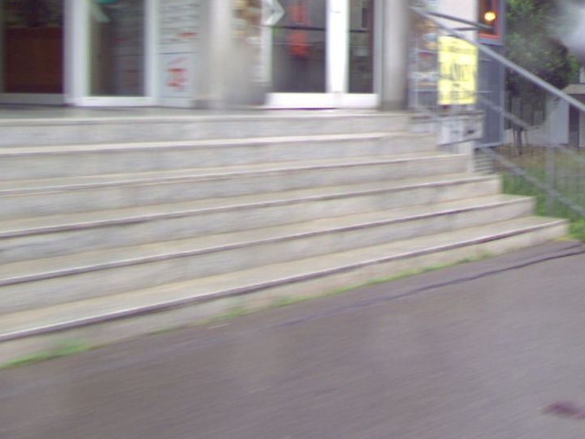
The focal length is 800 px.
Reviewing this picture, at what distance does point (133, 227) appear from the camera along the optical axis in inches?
197

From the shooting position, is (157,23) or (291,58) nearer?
(157,23)

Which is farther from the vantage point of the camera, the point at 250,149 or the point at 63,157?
the point at 250,149

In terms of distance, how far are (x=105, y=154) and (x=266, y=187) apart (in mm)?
1109

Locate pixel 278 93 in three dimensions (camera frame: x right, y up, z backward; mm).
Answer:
(-138, 1295, -8652)

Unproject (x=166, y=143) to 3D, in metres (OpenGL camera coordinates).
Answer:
(-0.84, 0.51, -5.75)

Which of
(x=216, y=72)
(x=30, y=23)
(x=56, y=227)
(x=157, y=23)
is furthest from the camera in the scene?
(x=30, y=23)

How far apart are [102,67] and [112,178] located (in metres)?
4.92

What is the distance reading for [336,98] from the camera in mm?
9155

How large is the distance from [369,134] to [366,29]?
9.71 feet

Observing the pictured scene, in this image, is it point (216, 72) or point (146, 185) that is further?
point (216, 72)

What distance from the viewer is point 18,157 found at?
5193mm

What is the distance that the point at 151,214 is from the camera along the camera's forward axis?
510cm

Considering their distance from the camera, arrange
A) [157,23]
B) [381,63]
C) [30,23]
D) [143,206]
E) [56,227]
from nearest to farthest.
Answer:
1. [56,227]
2. [143,206]
3. [157,23]
4. [381,63]
5. [30,23]

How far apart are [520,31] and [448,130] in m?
24.2

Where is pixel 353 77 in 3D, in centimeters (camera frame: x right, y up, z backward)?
(71, 160, -935)

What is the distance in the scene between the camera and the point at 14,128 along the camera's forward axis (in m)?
5.45

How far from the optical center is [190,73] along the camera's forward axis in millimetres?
8437

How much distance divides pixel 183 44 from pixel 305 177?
9.85 feet

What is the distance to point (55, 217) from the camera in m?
4.96

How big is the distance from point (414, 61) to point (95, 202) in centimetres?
518

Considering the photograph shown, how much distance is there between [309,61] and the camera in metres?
10.8

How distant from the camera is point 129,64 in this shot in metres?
9.42
